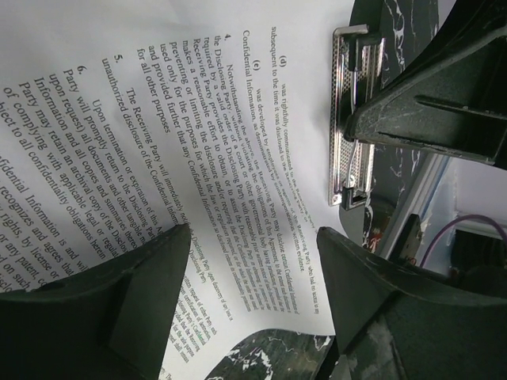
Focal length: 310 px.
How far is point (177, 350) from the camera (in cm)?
17.0
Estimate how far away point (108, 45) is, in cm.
11.3
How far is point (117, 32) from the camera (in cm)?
11.4
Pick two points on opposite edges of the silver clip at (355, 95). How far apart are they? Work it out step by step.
Physical size ≈ 9.9 cm
Edge pixels: (351, 207), (359, 26)
Size in pixels = √((359 - 351)² + (207 - 26)²) = 181 px
